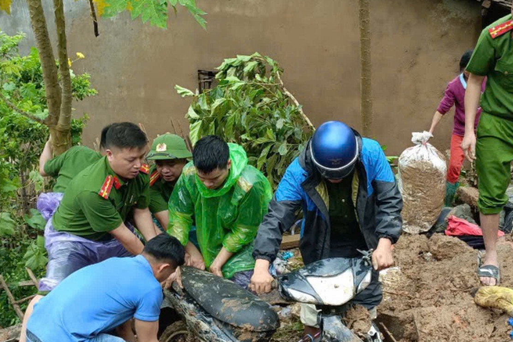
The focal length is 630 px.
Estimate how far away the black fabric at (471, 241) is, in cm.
573.8
